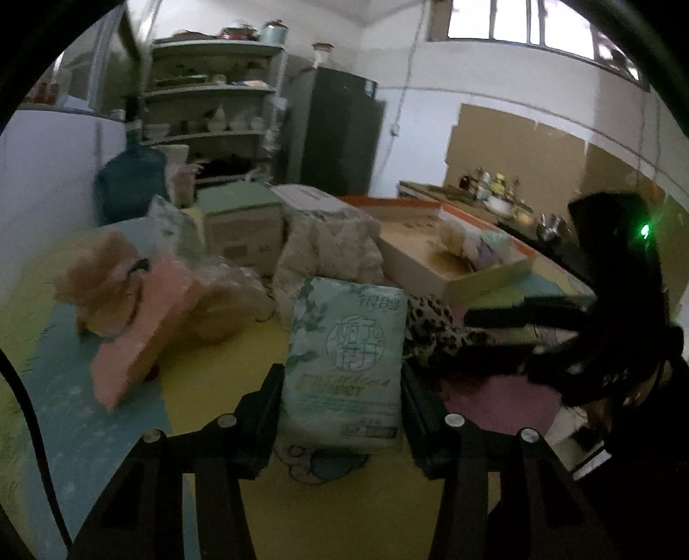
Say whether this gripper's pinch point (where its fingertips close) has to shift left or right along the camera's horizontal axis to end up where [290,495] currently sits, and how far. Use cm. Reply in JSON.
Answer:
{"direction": "left", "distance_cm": 2.3}

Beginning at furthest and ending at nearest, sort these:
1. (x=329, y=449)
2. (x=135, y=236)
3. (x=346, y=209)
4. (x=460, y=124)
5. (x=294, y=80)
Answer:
(x=294, y=80)
(x=460, y=124)
(x=135, y=236)
(x=346, y=209)
(x=329, y=449)

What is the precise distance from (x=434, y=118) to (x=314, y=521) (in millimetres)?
2111

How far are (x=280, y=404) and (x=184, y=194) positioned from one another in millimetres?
1378

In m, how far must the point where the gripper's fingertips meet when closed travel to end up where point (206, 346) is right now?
0.090

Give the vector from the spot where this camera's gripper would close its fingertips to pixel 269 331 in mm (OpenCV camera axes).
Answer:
(-49, -13, 44)

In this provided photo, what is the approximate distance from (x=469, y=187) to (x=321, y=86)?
122.0 centimetres

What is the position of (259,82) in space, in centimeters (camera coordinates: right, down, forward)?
(-60.2, -159.4, 136.2)

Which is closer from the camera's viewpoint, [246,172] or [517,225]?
[517,225]

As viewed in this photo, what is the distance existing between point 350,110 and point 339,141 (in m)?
0.279

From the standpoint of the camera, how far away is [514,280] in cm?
31.4

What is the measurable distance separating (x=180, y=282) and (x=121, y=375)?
0.208 feet

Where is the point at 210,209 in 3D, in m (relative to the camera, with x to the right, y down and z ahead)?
(-0.102, -0.070, 0.178)

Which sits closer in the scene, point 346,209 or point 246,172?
point 346,209

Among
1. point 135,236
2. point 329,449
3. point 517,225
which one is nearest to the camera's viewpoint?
point 329,449

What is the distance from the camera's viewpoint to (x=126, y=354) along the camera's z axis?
0.353 feet

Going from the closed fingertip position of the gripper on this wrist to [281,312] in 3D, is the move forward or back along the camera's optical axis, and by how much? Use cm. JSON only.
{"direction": "forward", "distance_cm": 5.2}

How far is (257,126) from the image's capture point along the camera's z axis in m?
1.537

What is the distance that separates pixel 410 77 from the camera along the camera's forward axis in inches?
58.51

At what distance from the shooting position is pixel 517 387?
0.159 metres

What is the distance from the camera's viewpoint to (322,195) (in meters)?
0.260

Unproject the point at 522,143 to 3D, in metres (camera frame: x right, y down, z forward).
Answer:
(1.045, -0.910, 1.060)

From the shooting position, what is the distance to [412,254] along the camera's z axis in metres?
0.312

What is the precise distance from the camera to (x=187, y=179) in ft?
3.458

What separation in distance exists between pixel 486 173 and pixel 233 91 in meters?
1.791

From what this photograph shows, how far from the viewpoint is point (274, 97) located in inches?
56.47

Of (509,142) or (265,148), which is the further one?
(265,148)
